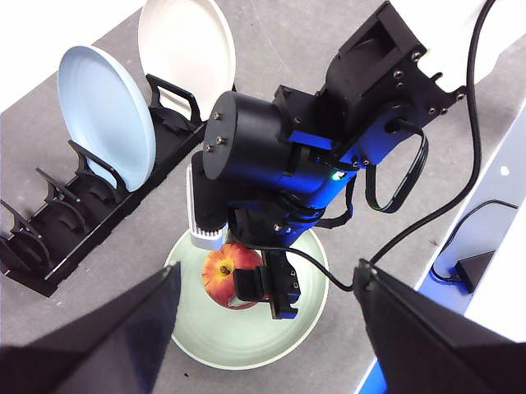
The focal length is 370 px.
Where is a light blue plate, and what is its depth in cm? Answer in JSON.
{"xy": [108, 116], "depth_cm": 52.8}
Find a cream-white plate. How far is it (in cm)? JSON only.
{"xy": [186, 50], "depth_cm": 58.6}
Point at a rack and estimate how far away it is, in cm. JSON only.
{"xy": [48, 238], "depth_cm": 52.4}
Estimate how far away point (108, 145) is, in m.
0.550
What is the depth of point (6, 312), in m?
0.488
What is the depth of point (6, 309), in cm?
49.0
